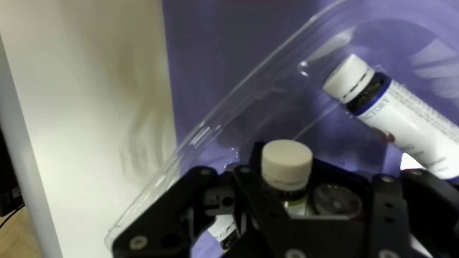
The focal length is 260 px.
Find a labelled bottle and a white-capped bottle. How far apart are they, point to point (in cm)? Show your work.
Labelled bottle: at (409, 122), depth: about 12.7 cm
White-capped bottle: at (287, 165), depth: about 12.0 cm
Gap across the image: about 6.4 cm
Depth gap = 12.7 - 12.0 = 0.7 cm
Total distance = sqrt(gap across the image^2 + depth gap^2) = sqrt(6.4^2 + 0.7^2) = 6.4 cm
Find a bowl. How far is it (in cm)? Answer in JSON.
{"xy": [206, 134], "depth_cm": 17.3}
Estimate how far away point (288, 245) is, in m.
0.072
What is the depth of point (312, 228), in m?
0.089
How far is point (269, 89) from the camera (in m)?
0.158
